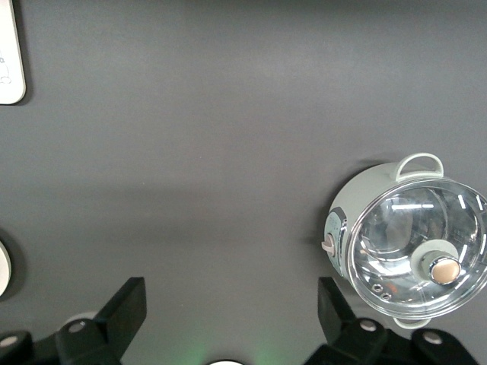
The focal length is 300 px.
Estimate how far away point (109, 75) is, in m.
0.53
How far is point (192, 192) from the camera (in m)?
0.58
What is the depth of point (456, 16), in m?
0.50
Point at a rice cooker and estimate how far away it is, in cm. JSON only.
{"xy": [406, 233], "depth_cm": 55.2}
